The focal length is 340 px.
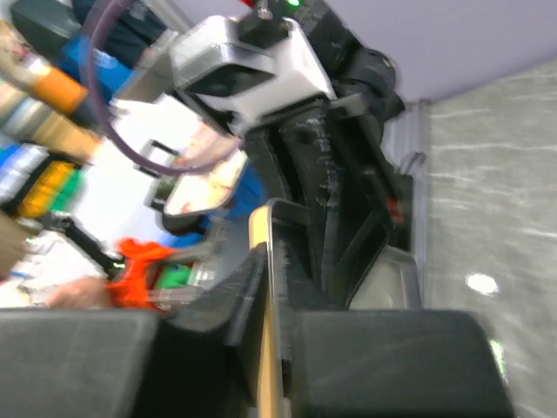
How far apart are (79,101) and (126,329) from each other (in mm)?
2615

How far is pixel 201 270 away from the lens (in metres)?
0.849

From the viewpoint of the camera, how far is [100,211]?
5.950ft

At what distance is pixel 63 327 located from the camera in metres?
0.033

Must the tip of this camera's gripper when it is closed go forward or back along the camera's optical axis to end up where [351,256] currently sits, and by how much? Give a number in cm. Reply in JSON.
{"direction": "forward", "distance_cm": 4.4}

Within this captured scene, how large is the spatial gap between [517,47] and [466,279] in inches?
15.78

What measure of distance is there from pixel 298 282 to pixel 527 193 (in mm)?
483

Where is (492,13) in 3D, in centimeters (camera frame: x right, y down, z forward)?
(32.2, -30.1, 52.6)

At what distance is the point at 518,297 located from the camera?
0.397 meters

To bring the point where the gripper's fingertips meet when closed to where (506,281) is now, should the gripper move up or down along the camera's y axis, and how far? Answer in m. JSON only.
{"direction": "down", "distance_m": 0.073}

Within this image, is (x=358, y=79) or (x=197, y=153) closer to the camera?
(x=358, y=79)

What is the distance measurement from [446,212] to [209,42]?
0.465m

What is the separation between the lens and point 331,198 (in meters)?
0.181

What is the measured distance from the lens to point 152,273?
93.5 centimetres

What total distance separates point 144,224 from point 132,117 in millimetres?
1125

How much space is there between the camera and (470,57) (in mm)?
589

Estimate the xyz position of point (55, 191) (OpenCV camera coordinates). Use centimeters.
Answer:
(-132.1, -9.2, 194.7)

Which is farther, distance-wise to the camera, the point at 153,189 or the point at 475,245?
the point at 153,189

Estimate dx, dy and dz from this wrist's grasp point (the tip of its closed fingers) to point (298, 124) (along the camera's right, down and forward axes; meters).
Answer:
(0.012, -0.062, 0.029)

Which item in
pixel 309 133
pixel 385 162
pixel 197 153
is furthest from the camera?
pixel 197 153

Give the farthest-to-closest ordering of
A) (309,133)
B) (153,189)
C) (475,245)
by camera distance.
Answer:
(153,189)
(475,245)
(309,133)

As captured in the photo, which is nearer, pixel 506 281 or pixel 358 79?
pixel 358 79

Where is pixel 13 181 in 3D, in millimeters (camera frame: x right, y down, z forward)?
(-1515, -143, 1886)

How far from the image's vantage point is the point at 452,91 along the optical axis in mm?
647

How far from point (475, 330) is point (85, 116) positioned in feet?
8.702

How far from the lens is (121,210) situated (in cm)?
170.2

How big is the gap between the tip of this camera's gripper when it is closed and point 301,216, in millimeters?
33
